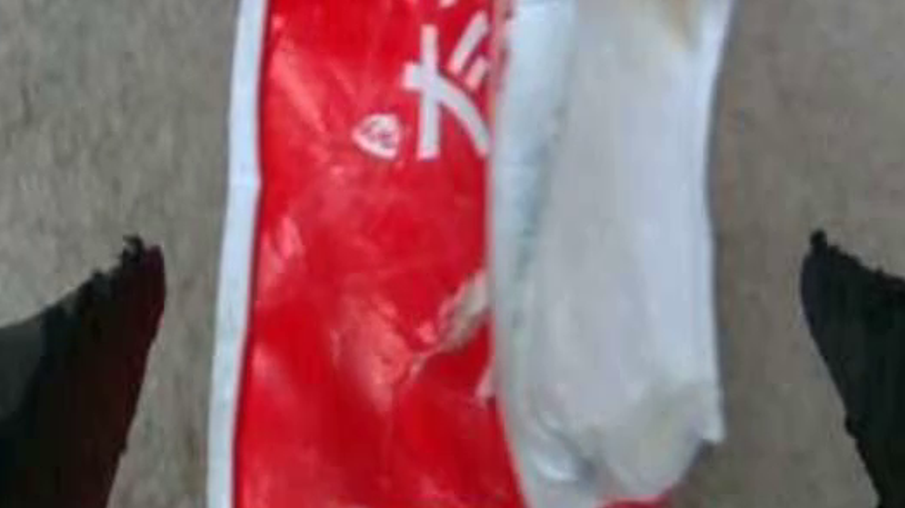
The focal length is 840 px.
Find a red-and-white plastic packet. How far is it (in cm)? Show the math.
Pixel: (467, 353)
Edges: (229, 170), (704, 193)
Span in the image = √((704 − 229)² + (193 − 170)²) = 476 px
Actual span ≈ 9.5 cm
Depth = focal length × actual span / span in the image = 840 × 9.5 / 476 = 16.8 cm
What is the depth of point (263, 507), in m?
0.163
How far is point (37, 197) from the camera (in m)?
0.203
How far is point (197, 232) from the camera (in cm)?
19.5
